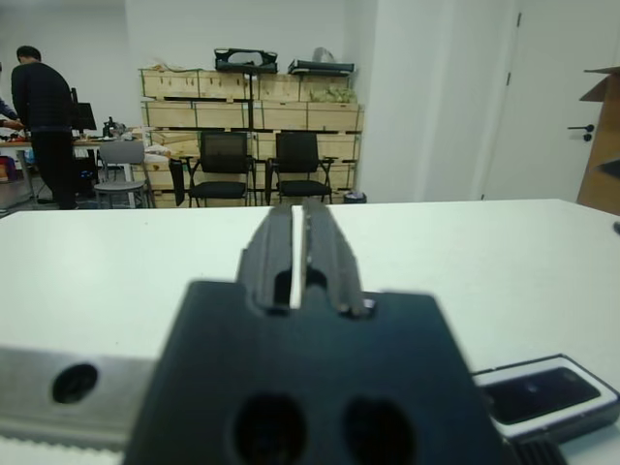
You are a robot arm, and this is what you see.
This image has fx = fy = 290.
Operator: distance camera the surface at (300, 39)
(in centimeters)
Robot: 315.0 centimeters
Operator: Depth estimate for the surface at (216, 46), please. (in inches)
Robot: 121.1 inches
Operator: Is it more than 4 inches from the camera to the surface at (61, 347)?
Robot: yes
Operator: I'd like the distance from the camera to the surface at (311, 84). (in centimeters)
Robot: 314.3 centimeters
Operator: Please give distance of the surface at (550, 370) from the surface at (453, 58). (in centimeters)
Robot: 324.3 centimeters
